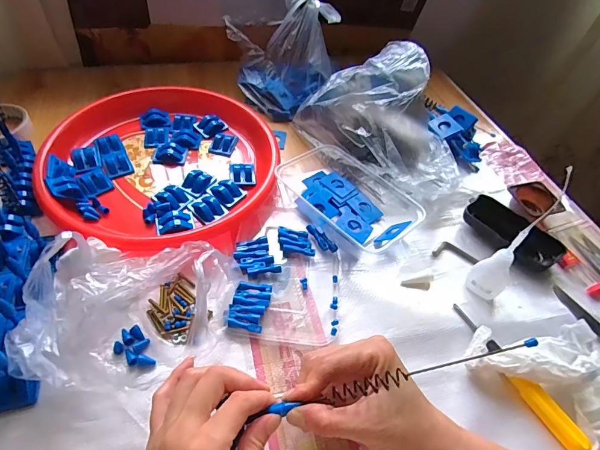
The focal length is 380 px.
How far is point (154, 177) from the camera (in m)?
0.48
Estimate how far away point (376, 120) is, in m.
0.45
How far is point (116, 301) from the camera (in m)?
0.31
